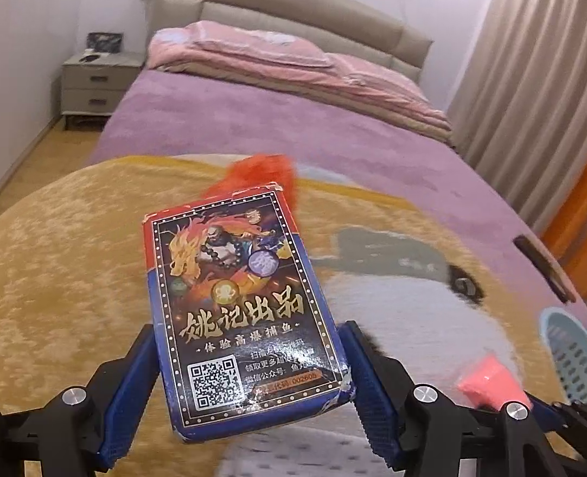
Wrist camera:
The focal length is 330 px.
Along the viewing direction, how far away is the spot at (x=84, y=126)?
[A] 1.68 m
[B] 0.78 m
[C] 3.59 m
[A] 1.68 m

The spot at (x=175, y=20) — depth?
[A] 2.20 m
[B] 1.53 m
[C] 1.06 m
[B] 1.53 m

depth of the spot at (x=521, y=312)
[A] 0.58 m
[B] 0.32 m
[B] 0.32 m

Estimate the distance between the camera and the spot at (x=508, y=312).
[A] 0.15 m
[B] 0.31 m
[B] 0.31 m

Looking at this photo, what's the depth of the spot at (x=288, y=42)?
[A] 0.84 m
[B] 2.56 m
[C] 1.47 m
[C] 1.47 m

The spot at (x=65, y=139) is how far from the camera?
[A] 4.18 m
[B] 1.54 m
[C] 2.53 m
[D] 6.89 m
[B] 1.54 m

